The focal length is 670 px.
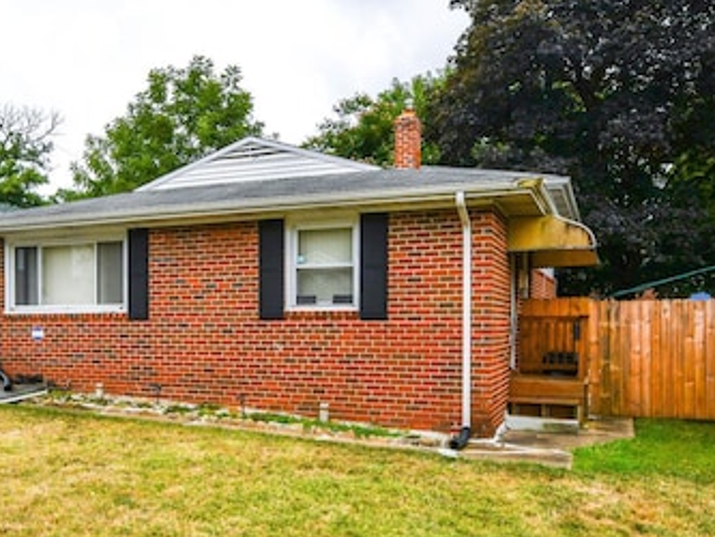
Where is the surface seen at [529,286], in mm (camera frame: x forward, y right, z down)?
(12463, 2868, 323)

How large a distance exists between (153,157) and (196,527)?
29.1 m

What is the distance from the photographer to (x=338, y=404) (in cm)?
802

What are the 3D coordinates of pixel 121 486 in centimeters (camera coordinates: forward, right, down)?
(488, -180, 167)

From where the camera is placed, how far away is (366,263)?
7.99m

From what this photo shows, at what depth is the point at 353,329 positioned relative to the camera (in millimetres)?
8021

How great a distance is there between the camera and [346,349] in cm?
803

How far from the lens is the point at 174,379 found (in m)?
8.68

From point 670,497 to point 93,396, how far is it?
6731 millimetres

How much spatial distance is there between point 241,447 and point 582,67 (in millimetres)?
17220

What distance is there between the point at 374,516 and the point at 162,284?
16.9 ft

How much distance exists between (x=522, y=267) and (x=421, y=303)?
3945 millimetres

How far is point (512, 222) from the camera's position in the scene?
9071 millimetres

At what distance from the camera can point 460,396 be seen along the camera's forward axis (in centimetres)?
764

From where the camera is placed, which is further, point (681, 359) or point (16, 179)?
point (16, 179)

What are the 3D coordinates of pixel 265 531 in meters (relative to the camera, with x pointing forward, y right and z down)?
(4.19, -0.59, 1.66)

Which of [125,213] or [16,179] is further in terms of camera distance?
[16,179]

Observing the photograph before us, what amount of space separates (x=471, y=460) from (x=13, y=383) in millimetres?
6637

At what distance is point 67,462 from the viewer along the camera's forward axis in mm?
5432

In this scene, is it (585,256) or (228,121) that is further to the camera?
(228,121)

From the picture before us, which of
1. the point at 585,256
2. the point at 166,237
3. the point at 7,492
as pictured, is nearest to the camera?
the point at 7,492

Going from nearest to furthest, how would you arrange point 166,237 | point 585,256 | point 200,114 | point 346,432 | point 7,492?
1. point 7,492
2. point 346,432
3. point 166,237
4. point 585,256
5. point 200,114

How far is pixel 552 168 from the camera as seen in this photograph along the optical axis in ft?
63.3
